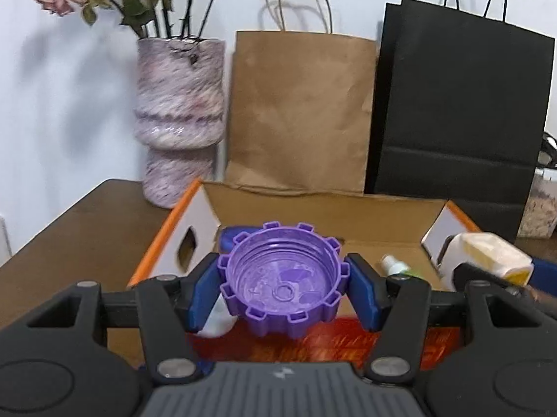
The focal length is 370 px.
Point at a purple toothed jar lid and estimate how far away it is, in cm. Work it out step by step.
Location: (284, 281)
Endpoints: (220, 276), (346, 284)
Span in pixels = sqrt((346 - 220)^2 + (284 - 276)^2) = 126 px
Actual span: about 4.9 cm
Distance from the camera = focal length * actual span / span in pixels = 370 * 4.9 / 126 = 14.4 cm
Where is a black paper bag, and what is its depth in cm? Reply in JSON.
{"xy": [458, 109], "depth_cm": 44.5}
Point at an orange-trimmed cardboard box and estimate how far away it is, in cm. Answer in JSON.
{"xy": [335, 210], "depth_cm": 45.2}
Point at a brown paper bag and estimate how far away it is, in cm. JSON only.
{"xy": [302, 112], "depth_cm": 49.8}
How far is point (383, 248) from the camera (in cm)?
45.6
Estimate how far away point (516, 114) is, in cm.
43.6
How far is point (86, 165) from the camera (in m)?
0.62
